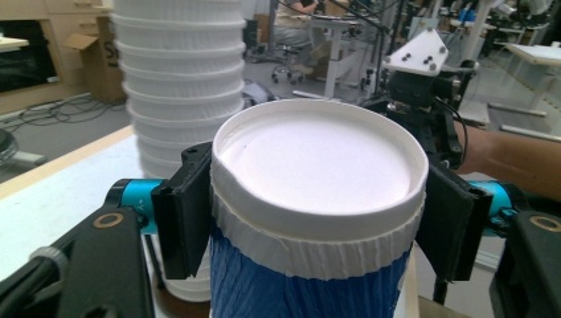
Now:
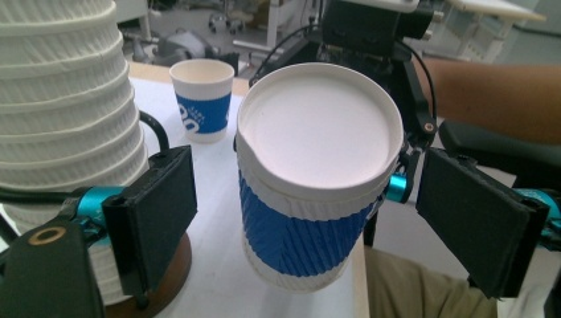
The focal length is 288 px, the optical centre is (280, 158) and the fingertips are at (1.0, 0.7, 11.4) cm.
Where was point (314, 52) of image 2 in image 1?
[384, 106]
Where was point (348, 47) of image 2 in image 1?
[404, 101]
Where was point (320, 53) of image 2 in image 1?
[389, 107]
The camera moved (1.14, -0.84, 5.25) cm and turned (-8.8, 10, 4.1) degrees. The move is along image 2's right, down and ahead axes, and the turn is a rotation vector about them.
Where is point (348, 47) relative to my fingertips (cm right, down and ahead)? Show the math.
Same point in image 1: (404, 101)
Lens distortion: small
With the camera's turn undone = (404, 101) rotated by (8.8, -10, -4.1) degrees = (346, 51)
Parallax in y = 51 − 47 = 4 px, too small to triangulate
Estimated depth ≈ 17.6 cm
Right of the camera = (x − centre x) × depth / focal length = (348 − 280) × 17.6 / 288 = 4.2 cm
Down from the camera = (y − centre y) × depth / focal length = (47 − 158) × 17.6 / 288 = -6.8 cm
Offset = (right, down, depth) − fingertips = (4.2, -6.8, 17.6) − (1.0, 0.7, 11.4) = (3.2, -7.5, 6.2) cm
If I closed now, would that point be between the fingertips? no
